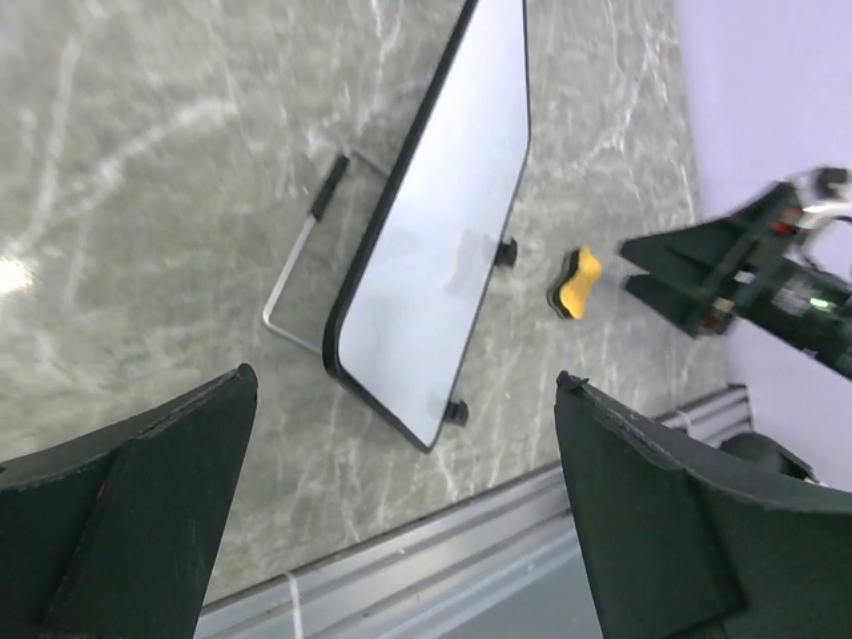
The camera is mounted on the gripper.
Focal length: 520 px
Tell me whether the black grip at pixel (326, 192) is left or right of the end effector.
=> Left.
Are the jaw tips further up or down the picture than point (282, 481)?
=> Up.
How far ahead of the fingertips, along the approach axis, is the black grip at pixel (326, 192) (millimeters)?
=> Around 227 millimeters.
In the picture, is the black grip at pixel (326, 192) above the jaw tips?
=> Yes.
